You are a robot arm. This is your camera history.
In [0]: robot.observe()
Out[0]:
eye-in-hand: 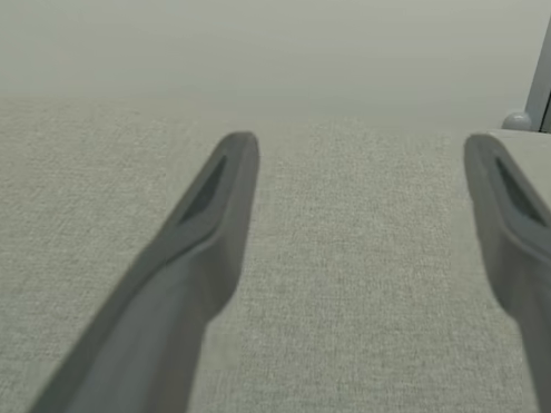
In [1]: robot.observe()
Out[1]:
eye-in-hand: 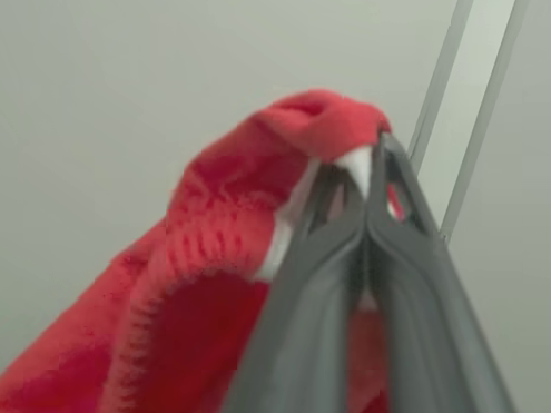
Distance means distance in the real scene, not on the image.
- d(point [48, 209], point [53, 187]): 28 millimetres
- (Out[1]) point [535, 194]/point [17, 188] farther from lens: point [535, 194]
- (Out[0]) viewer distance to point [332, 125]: 431 millimetres
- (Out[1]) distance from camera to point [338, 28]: 857 millimetres
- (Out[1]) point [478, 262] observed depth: 845 millimetres
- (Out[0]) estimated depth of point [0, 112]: 462 millimetres
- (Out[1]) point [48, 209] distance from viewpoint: 687 millimetres
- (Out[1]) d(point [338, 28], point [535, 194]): 411 millimetres
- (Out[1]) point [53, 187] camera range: 678 millimetres
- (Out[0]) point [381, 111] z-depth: 733 millimetres
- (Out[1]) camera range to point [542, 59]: 769 millimetres
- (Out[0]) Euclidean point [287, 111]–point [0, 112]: 380 millimetres
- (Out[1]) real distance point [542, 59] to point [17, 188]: 725 millimetres
